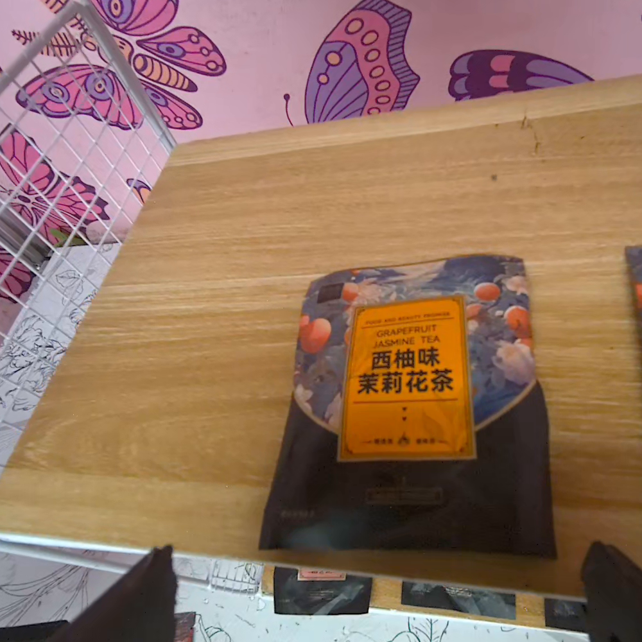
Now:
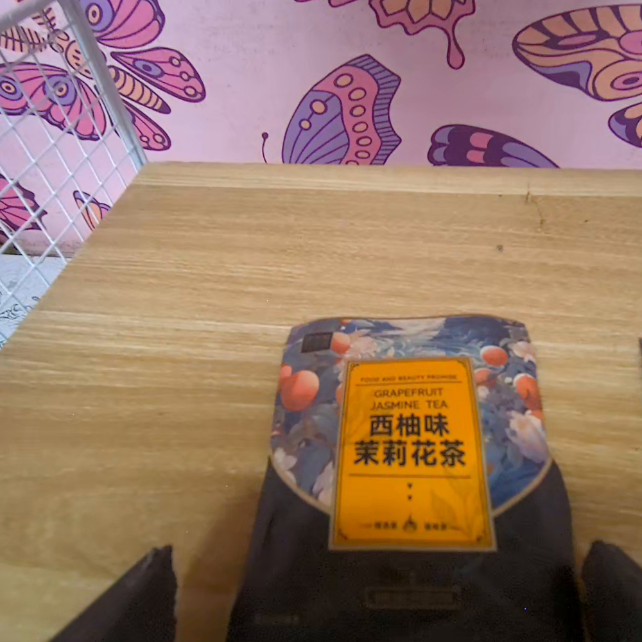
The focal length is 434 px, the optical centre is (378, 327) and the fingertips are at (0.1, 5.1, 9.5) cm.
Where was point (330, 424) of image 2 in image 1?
[339, 362]
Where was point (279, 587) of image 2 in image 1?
[299, 490]
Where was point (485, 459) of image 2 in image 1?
[470, 384]
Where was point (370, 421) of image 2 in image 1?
[372, 357]
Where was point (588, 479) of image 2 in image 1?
[564, 378]
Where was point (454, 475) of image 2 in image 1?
[442, 398]
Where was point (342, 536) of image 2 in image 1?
[347, 451]
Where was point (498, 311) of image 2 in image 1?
[491, 240]
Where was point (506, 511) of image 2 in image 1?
[487, 426]
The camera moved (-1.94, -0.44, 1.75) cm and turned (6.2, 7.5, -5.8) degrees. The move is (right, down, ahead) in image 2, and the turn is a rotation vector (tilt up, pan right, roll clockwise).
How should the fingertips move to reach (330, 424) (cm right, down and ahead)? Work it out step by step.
Same point in image 1: (339, 362)
Lens distortion: small
Without the rotation = (339, 362) rotated by (-6.2, -7.5, 5.8) degrees = (274, 404)
Disparity in x = 274 - 330 = -56 px
Pixels from centre = 274 - 378 = -104 px
Depth = (focal length * move right - pixels from centre * move ahead) / disparity = (434 * (-1.94) - (-104) * 1.75) / (-56) = (-841.96 - (-182)) / (-56) = -659.96 / (-56) = 11.8 cm
Right of the camera ~ -1.3 cm
Down from the camera ~ 2.4 cm
Offset = (right, down, depth) - fingertips = (-1.3, 2.4, 11.8) - (0.1, 5.1, 9.5) = (-1.4, -2.7, 2.3) cm
Would closing now pinch that exact spot? no
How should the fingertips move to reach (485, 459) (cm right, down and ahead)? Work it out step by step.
Same point in image 1: (470, 384)
Lens distortion: small
Without the rotation = (470, 384) rotated by (-6.2, -7.5, 5.8) degrees = (405, 437)
Disparity in x = 405 - 485 = -80 px
Pixels from centre = 405 - 378 = 27 px
Depth = (focal length * move right - pixels from centre * move ahead) / disparity = (434 * (-1.94) - 27 * 1.75) / (-80) = (-841.96 - 47.25) / (-80) = -889.21 / (-80) = 11.1 cm
Right of the camera ~ 2.7 cm
Down from the camera ~ 3.2 cm
Offset = (right, down, depth) - fingertips = (2.7, 3.2, 11.1) - (0.1, 5.1, 9.5) = (2.6, -1.9, 1.6) cm
Would closing now pinch that exact spot? no
